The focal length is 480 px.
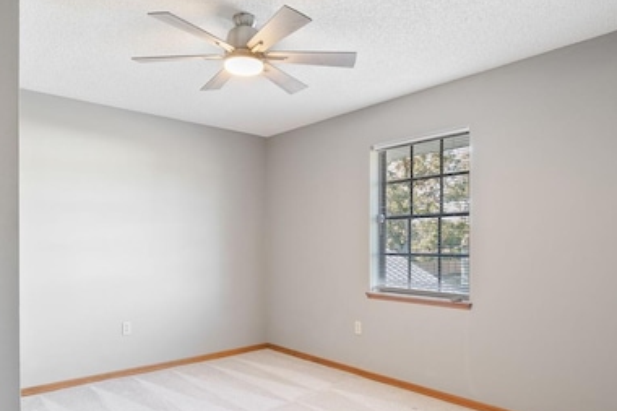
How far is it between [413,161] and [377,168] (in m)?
0.37

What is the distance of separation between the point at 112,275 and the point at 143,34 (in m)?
2.34

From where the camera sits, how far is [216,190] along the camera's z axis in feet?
17.0

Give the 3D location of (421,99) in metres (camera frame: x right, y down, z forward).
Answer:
(0.92, -0.86, 4.10)

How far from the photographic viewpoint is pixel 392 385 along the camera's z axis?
13.4 ft

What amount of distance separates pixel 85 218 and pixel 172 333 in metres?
1.41

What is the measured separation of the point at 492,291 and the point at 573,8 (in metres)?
1.86

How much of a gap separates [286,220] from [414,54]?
2518mm

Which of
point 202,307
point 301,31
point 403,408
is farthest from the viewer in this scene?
point 202,307

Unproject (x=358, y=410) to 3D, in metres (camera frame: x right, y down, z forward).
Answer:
(0.36, 1.51, 3.49)

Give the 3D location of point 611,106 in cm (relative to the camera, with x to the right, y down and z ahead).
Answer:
(182, -59, 306)

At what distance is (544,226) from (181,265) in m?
3.27

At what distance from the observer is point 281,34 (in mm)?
2322

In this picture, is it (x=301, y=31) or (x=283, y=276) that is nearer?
(x=301, y=31)

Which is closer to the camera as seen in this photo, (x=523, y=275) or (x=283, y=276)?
(x=523, y=275)

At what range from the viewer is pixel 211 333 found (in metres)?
5.01

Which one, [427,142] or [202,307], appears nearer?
[427,142]

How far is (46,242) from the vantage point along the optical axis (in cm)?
394

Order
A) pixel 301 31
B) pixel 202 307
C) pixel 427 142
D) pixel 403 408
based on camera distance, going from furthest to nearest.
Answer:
pixel 202 307 → pixel 427 142 → pixel 403 408 → pixel 301 31

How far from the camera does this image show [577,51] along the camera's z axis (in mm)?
3214

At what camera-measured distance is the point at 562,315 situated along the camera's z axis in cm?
318

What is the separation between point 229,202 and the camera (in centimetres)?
529

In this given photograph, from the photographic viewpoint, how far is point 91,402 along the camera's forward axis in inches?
140
